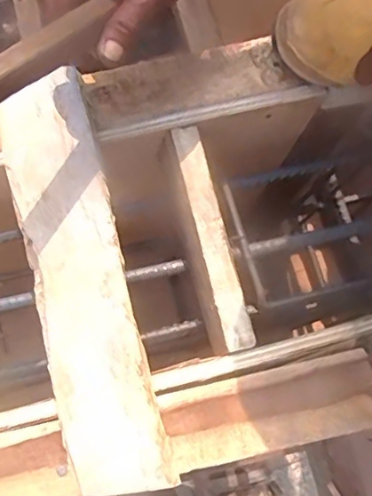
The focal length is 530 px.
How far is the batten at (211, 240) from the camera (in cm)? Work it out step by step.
Opposite edges: (175, 129), (236, 350)
Real size ≈ 19.8 cm
Size in pixels = √((236 − 175)² + (350 − 129)²) = 229 px
Distance from the camera = focal length × real size ÷ size in pixels = 530 × 19.8 ÷ 229 = 45.8 cm
